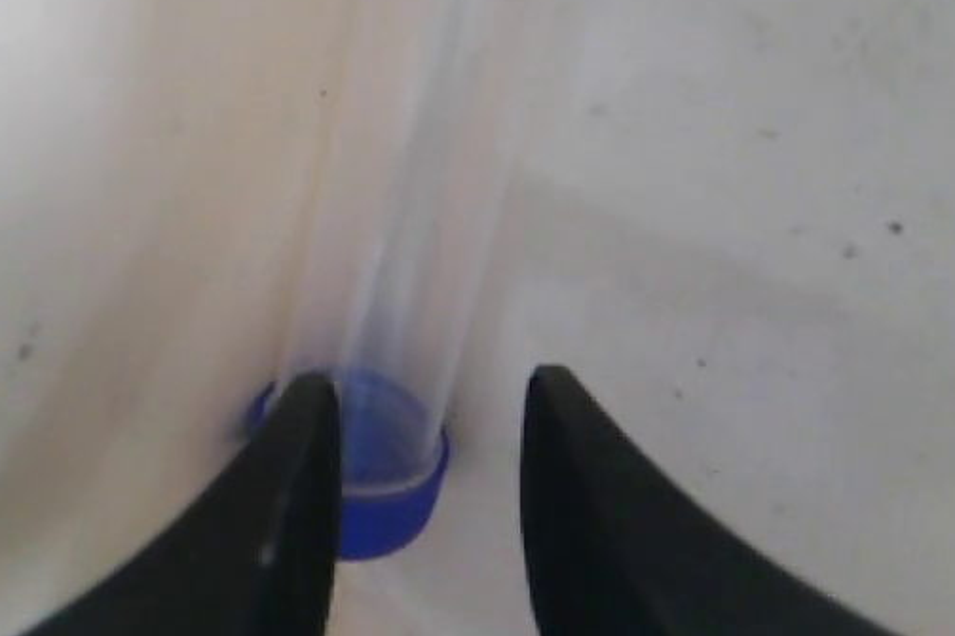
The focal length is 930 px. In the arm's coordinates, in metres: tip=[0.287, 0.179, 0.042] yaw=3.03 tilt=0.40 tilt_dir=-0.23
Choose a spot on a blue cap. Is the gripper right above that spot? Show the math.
Blue cap: pixel (392, 517)
Going straight down, the gripper lands at: (518, 313)
Error right in the image ≈ -0.016 m
Error up in the image ≈ -0.035 m
Image right, in the arm's axes = (cos(yaw), sin(yaw)) = (cos(3.03), sin(3.03)) = (-0.994, 0.111)
Image up, in the arm's axes = (-sin(yaw), cos(yaw)) = (-0.111, -0.994)
Move = error right × image right + error up × image up = -0.016 × (-0.994, 0.111) + (-0.035) × (-0.111, -0.994) = (0.020, 0.033) m
New position = tip + move = (0.287, 0.179) + (0.020, 0.033) = (0.307, 0.212) m
Distance to move = √(0.020² + 0.033²) = 0.039 m
Lined up (within 0.02 m)? 0.039 ≥ 0.02, so no
